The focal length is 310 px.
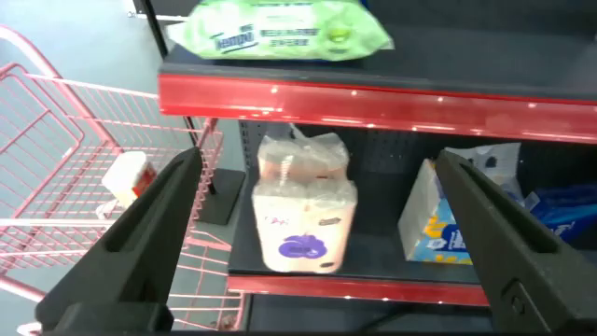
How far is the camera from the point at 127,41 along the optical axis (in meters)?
2.191

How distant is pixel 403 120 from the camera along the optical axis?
0.963 feet

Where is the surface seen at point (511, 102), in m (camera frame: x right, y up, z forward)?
(0.197, 0.067, 0.290)

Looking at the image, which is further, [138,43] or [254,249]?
[138,43]

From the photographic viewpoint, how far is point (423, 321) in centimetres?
90.2

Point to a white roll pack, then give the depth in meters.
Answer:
(303, 219), 0.485 meters

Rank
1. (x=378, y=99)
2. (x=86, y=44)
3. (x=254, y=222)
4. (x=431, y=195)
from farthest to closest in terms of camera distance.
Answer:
(x=86, y=44) → (x=254, y=222) → (x=431, y=195) → (x=378, y=99)

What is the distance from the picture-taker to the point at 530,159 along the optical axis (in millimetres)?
741

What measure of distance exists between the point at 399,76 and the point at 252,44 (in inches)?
5.59

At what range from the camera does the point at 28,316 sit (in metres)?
1.020

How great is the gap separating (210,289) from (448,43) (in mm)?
961

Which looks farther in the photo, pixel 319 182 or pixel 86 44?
pixel 86 44

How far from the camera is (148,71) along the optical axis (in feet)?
6.412

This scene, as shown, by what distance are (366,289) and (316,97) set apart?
43.7 cm

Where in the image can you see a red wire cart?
(84, 177)

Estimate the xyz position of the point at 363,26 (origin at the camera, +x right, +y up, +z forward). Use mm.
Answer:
(56, 131, 276)

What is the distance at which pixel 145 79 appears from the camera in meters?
1.900

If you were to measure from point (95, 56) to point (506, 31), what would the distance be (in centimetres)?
241.5

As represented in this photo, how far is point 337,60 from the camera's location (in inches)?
11.82
